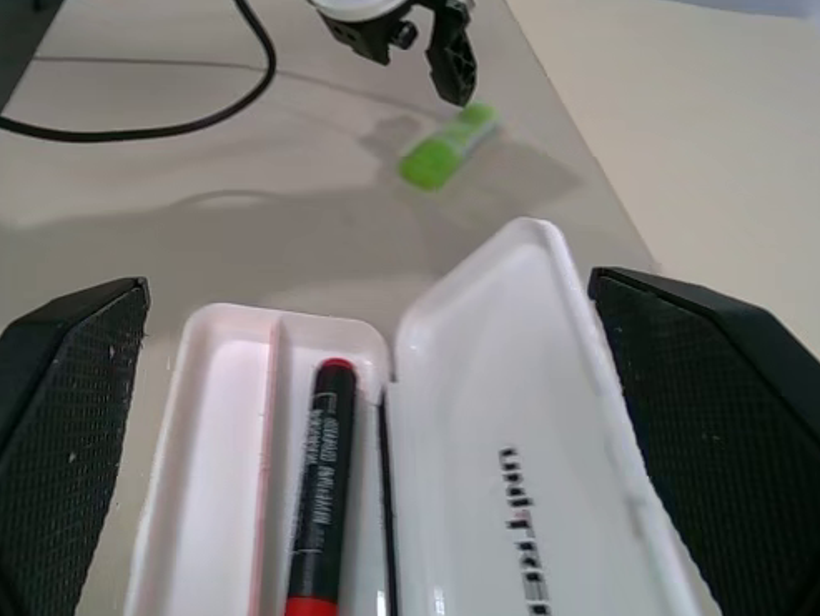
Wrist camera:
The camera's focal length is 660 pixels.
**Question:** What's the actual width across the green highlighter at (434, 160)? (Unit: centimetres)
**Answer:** 2.6 cm

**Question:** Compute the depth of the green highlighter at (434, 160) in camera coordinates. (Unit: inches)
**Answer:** 16.3 in

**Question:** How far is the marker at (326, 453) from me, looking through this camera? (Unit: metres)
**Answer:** 0.250 m

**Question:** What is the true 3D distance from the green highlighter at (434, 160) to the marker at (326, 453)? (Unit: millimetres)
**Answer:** 220 mm

